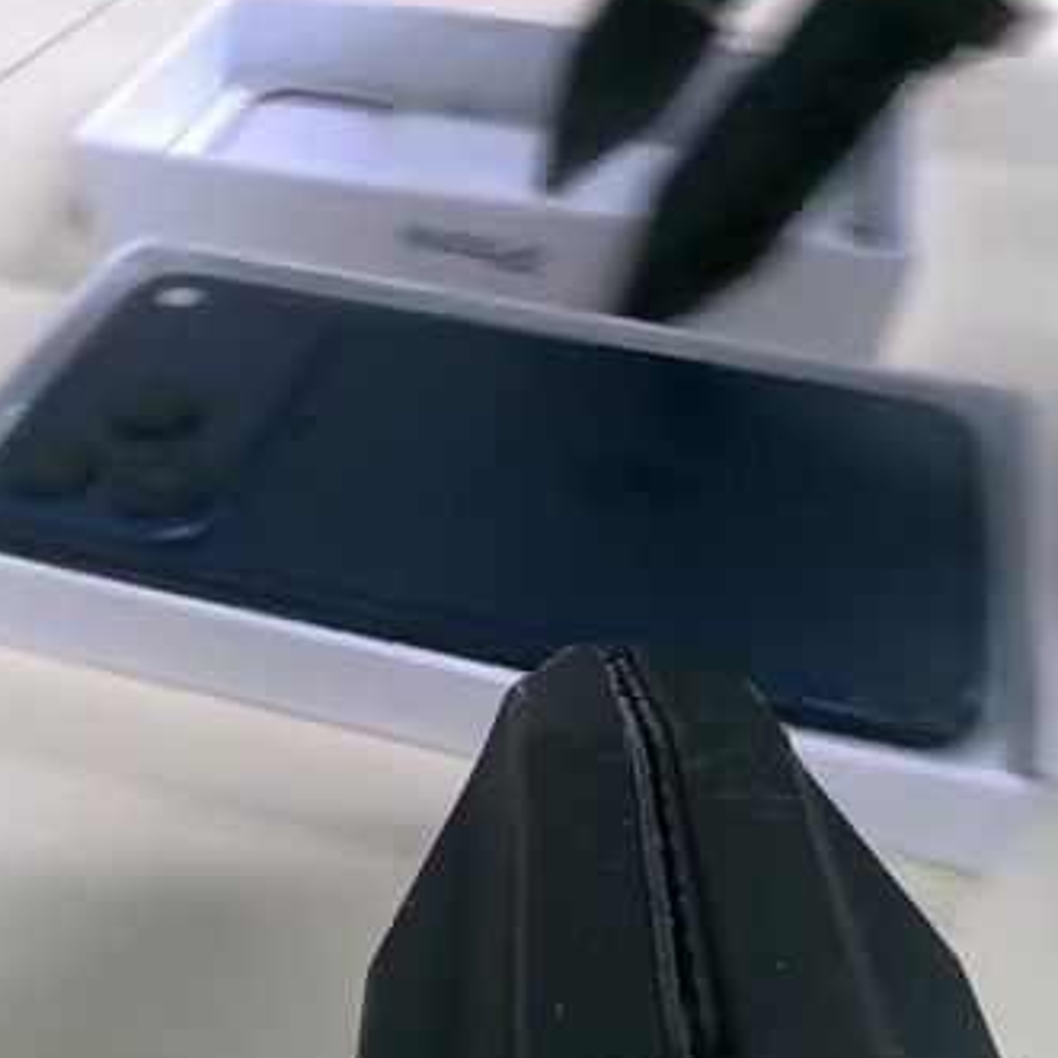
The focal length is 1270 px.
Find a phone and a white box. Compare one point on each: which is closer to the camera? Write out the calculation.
Phone: pixel (273, 503), depth ≈ 19.3 cm
White box: pixel (314, 129), depth ≈ 31.8 cm
Comparison: 19.3 < 31.8
Closer: phone
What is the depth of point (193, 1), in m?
0.379
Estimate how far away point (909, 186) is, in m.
0.264
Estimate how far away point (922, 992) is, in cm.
6.4
